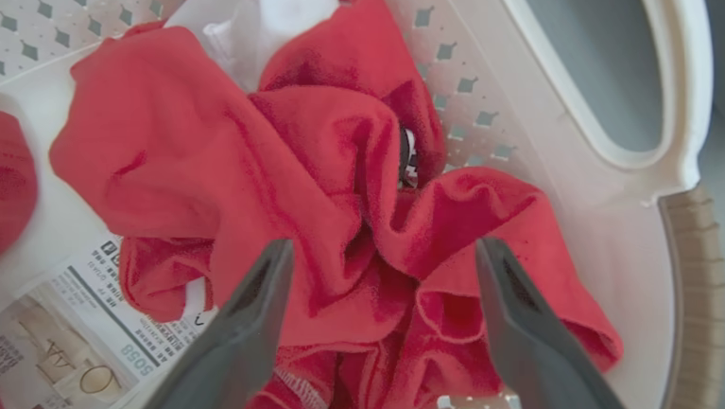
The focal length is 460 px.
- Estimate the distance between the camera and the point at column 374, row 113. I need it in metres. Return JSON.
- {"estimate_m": 0.145}
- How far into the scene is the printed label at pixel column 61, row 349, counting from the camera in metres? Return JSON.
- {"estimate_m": 0.177}
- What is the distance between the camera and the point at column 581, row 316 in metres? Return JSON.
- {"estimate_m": 0.115}
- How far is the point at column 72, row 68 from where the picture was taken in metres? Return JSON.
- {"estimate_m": 0.177}
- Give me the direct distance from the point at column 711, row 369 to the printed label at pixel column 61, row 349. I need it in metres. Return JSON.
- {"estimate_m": 0.214}
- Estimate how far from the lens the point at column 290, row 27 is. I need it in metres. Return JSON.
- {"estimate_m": 0.163}
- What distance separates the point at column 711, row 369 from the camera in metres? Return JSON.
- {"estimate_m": 0.094}
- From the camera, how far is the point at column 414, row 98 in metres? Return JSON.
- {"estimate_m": 0.162}
